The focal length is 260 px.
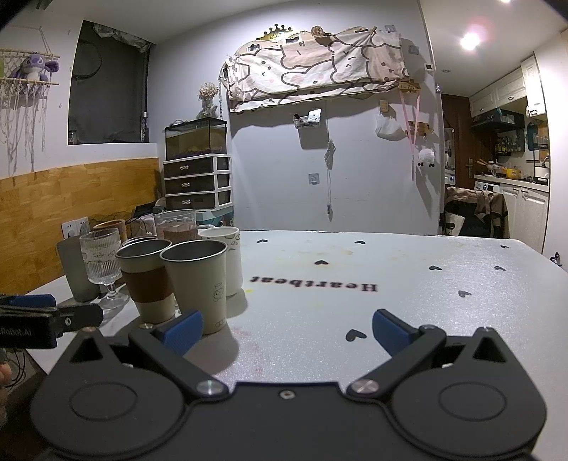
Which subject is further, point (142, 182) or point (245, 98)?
point (142, 182)

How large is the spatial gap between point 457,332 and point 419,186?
1.111m

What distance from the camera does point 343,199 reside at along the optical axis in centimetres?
134.0

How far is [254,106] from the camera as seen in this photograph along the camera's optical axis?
126.6 cm

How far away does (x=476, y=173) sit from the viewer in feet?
9.062

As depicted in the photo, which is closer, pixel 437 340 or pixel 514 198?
pixel 437 340

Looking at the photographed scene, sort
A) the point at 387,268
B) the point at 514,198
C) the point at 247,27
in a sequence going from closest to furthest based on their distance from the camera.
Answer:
the point at 387,268 → the point at 247,27 → the point at 514,198

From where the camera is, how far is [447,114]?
2.690 meters

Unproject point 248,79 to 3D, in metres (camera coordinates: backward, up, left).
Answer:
(-1.229, 0.921, 0.230)

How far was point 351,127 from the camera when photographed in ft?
3.981

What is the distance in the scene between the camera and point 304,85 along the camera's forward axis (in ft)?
3.819

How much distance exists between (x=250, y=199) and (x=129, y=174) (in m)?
0.770

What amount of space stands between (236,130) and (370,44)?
889 millimetres

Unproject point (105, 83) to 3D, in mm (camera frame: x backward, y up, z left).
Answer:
(-1087, 1001, 1132)

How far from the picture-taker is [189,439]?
0.039 metres

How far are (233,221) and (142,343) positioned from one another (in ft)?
4.945

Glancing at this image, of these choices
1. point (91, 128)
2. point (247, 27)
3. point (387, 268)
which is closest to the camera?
point (387, 268)

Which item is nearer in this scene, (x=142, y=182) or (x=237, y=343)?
(x=237, y=343)

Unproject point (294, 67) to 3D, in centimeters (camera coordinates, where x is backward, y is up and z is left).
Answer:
(-115.8, 94.0, -2.0)

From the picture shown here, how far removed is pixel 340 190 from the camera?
1330 millimetres

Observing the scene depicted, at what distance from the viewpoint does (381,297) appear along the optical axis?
0.382 meters

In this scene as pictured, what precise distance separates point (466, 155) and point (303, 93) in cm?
278.8

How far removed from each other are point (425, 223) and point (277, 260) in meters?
1.009
